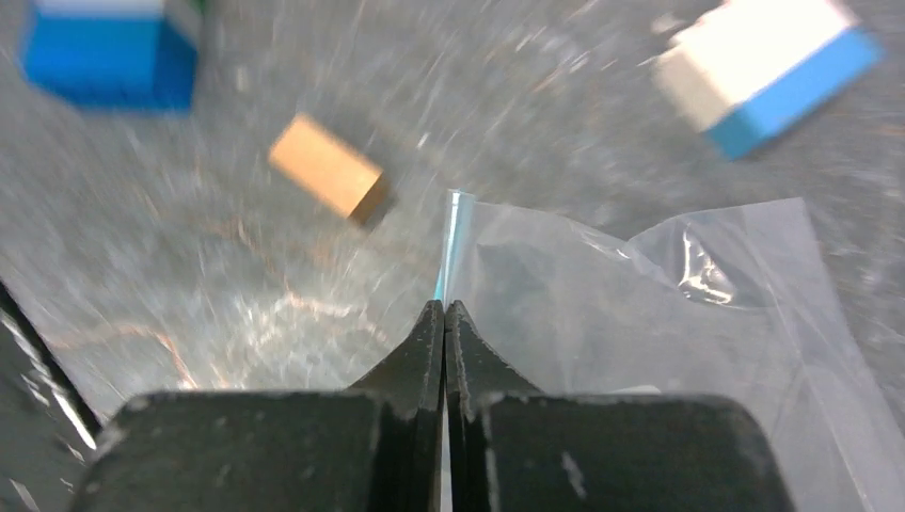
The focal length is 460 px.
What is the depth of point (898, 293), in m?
0.217
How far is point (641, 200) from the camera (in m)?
0.229
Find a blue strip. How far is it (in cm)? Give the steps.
Location: (815, 80)
Opposite edges: (782, 76), (809, 112)
Size in pixels = √((809 - 782)² + (112 - 76)²) = 45 px
True size ≈ 2.0 cm
Depth = focal length × true size / size in pixels = 460 × 2.0 / 45 = 20.4 cm
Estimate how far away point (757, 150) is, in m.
0.230
